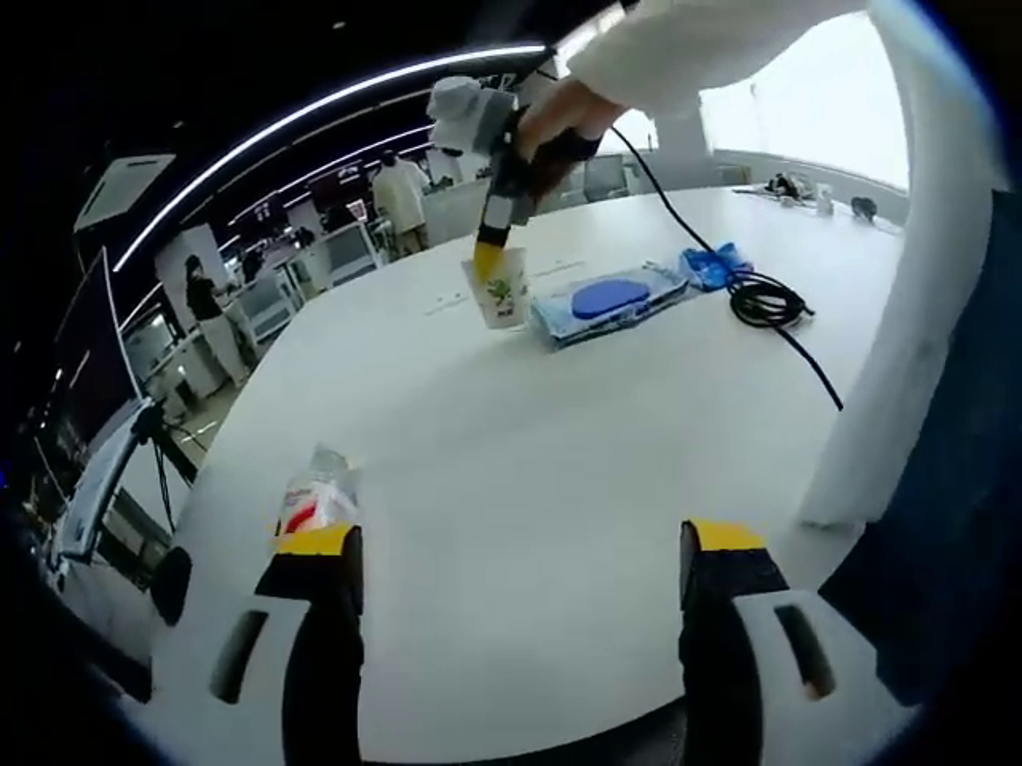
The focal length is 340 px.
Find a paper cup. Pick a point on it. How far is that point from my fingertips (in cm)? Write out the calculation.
Where the fingertips would meet: at (515, 508), depth ≈ 12.4 cm
Paper cup: at (502, 299), depth ≈ 34.4 cm
Ahead = object depth − fingertip depth = 34.4 − 12.4 = 22.0 cm
Right of the fingertips ≈ -1.8 cm
Down from the fingertips ≈ -13.3 cm
Straight-line distance = √(ahead² + right² + down²) = √(22.0² + (-1.8)² + (-13.3)²) = 25.8 cm
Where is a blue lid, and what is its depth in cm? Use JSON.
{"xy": [598, 299], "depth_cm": 40.8}
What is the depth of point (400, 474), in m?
0.268
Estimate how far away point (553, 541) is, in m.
0.193
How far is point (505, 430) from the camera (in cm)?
28.6
